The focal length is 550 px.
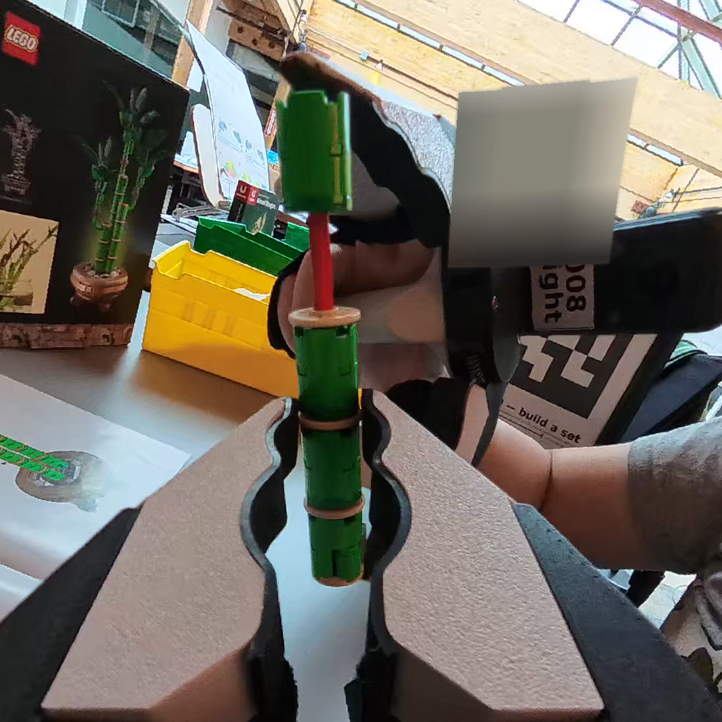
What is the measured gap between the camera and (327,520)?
14.5cm

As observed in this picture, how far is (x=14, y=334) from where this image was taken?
19.11 inches

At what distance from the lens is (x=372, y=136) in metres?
0.162

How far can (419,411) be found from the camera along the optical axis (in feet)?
0.718

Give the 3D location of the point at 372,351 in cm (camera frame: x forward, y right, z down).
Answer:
(24.8, 0.4, -0.1)

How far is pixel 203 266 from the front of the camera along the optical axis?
2.586ft

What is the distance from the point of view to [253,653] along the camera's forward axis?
6.5 centimetres

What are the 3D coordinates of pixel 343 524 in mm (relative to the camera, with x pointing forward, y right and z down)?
(145, -6, 46)

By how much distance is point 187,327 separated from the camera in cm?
61.4

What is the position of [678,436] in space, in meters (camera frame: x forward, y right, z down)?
(0.425, 0.240, 0.062)

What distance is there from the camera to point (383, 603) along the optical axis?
72mm

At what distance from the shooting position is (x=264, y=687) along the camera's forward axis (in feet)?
0.220
